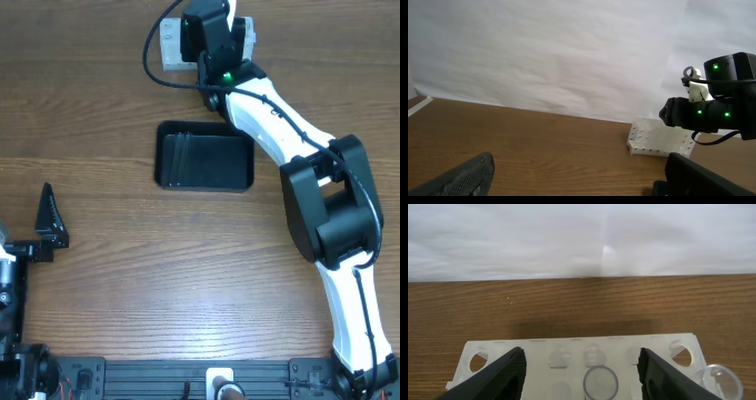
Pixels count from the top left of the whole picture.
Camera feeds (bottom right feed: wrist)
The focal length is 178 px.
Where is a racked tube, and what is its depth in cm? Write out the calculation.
Position in the image: (599, 382)
Edge pixels: (583, 382), (618, 382)
Apparent size = 618 - 583 = 35 px
Physical size ≈ 2.5 cm
Distance from the camera = focal length · physical size / apparent size = 178 · 2.5 / 35 = 12.7 cm
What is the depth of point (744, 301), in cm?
25.0
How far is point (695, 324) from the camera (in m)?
0.236
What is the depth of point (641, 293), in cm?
26.9
